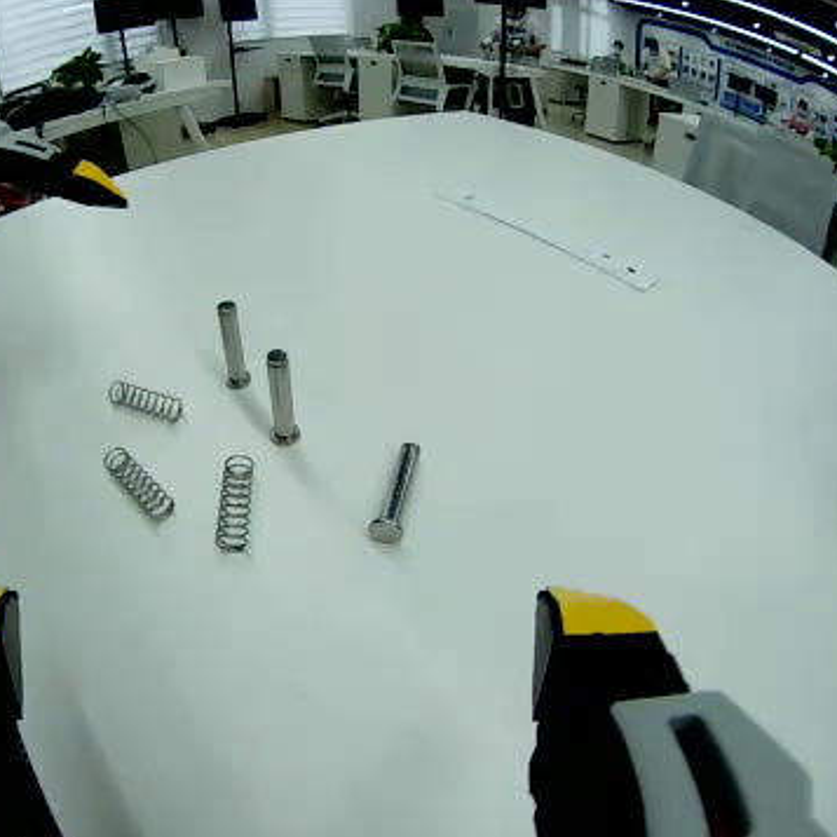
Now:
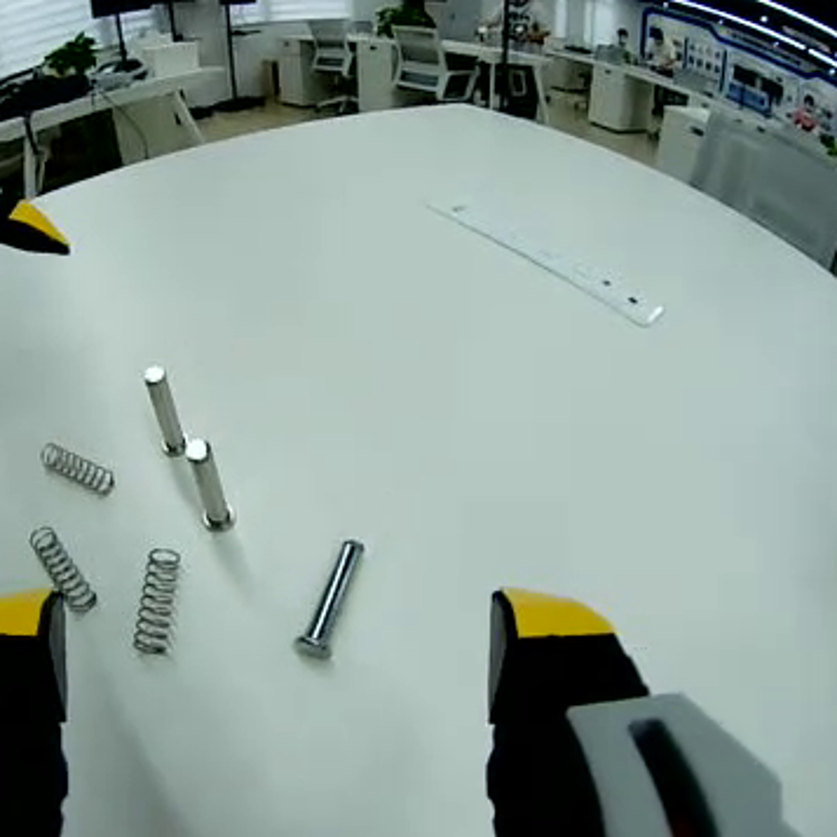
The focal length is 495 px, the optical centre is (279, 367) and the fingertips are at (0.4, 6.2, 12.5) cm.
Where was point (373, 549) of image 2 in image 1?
[427, 452]
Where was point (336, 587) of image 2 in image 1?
[400, 479]
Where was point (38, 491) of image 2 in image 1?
[107, 421]
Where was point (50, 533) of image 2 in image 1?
[123, 453]
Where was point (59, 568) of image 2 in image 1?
[136, 484]
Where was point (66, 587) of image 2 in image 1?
[144, 499]
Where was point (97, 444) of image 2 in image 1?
[162, 380]
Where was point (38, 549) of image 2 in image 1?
[112, 469]
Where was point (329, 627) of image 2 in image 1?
[399, 509]
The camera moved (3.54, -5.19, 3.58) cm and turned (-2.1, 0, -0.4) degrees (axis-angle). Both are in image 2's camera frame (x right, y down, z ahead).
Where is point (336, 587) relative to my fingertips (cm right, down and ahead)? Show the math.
Match in image 1: (400, 479)
Lens distortion: too large to triangulate
Depth by eye ≈ 20.9 cm
Right of the camera ≈ 2.6 cm
Down from the camera ≈ 10.0 cm
From the fingertips = (right, down, depth) - fingertips = (2.6, 10.0, 20.9) - (0.4, 6.2, 12.5) = (2.2, 3.8, 8.4) cm
Between the fingers? no
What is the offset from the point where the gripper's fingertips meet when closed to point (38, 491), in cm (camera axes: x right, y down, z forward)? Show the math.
Match in image 1: (107, 421)
Lens distortion: too large to triangulate
Depth by eye ≈ 27.2 cm
Right of the camera ≈ -14.8 cm
Down from the camera ≈ 7.6 cm
From the fingertips = (right, down, depth) - fingertips = (-14.8, 7.6, 27.2) - (0.4, 6.2, 12.5) = (-15.2, 1.4, 14.7) cm
Between the fingers? no
